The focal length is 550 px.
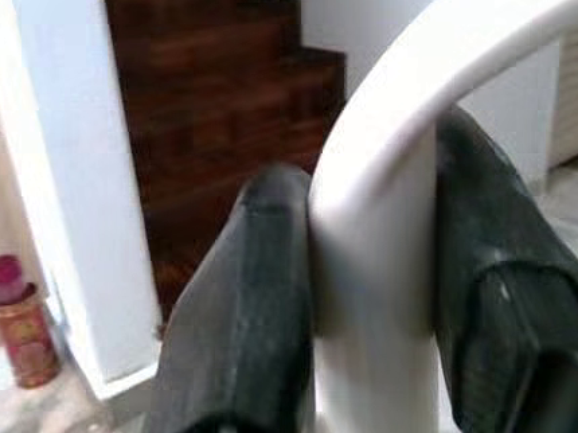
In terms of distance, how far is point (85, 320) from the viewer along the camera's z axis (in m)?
0.976

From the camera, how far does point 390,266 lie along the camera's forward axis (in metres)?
0.075

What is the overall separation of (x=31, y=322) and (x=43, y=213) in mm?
310

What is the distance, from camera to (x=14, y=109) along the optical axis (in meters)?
0.916

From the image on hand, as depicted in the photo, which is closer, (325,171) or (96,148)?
(325,171)

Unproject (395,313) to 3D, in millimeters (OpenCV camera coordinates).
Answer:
(15, 14, 80)

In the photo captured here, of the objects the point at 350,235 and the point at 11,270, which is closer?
the point at 350,235

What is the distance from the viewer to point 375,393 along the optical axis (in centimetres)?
8.9

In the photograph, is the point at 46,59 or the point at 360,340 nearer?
the point at 360,340

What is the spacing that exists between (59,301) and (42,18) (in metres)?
0.592

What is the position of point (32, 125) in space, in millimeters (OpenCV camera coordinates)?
(-393, -140, 819)

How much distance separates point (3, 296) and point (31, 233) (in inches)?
8.48

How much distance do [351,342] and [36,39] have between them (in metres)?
0.843

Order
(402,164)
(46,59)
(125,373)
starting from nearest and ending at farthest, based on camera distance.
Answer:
(402,164)
(46,59)
(125,373)

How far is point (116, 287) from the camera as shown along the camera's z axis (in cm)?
99.0

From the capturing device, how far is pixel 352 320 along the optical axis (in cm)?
8.1

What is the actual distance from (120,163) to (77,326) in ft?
1.063

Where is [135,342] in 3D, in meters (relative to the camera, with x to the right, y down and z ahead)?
(-0.294, 0.237, 1.059)

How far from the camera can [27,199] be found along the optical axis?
3.844 ft

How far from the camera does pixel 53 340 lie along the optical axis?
122.5cm

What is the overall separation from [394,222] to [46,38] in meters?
0.850

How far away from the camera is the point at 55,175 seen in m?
0.859

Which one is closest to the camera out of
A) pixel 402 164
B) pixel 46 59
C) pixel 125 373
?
pixel 402 164
